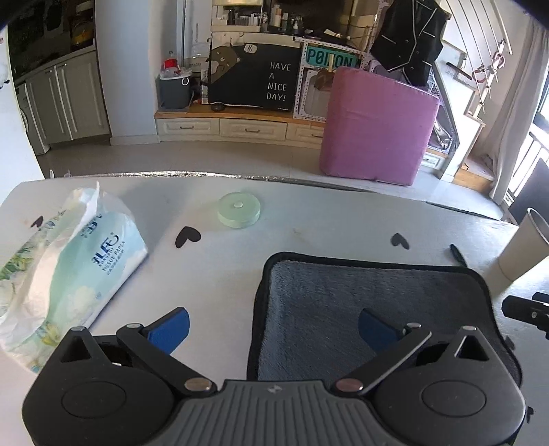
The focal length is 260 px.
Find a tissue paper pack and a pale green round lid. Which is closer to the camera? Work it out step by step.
Tissue paper pack: pixel (60, 281), depth ~ 14.9 cm
Pale green round lid: pixel (239, 209), depth ~ 28.4 cm
Compare the depths: 14.9 < 28.4
Answer: tissue paper pack
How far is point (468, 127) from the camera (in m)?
1.462
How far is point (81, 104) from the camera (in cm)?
136.5
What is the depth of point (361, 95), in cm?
123.3
